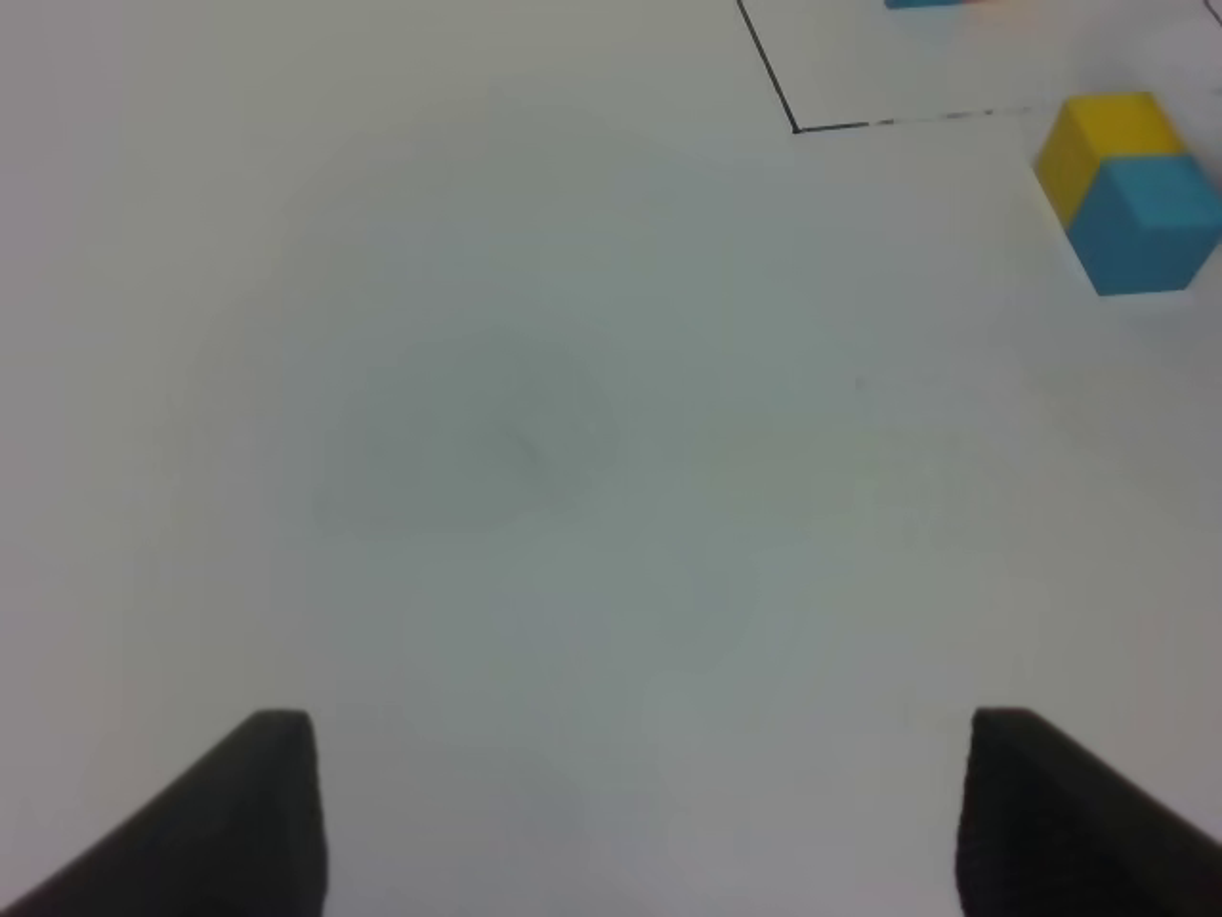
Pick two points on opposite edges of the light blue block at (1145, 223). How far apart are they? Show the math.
Real size ≈ 5.1 cm
Edges: (1140, 157), (1150, 290)
Apparent size = √((1150 − 1140)² + (290 − 157)²) = 133 px
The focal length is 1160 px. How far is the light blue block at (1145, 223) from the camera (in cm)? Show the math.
Depth = focal length × real size ÷ apparent size = 1160 × 5.1 ÷ 133 = 44.5 cm
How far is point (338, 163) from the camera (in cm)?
49.4
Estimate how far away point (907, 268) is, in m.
0.466
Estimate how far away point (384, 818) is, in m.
0.341
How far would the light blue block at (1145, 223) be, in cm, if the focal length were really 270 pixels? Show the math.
Depth = focal length × real size ÷ apparent size = 270 × 5.1 ÷ 133 = 10.4 cm
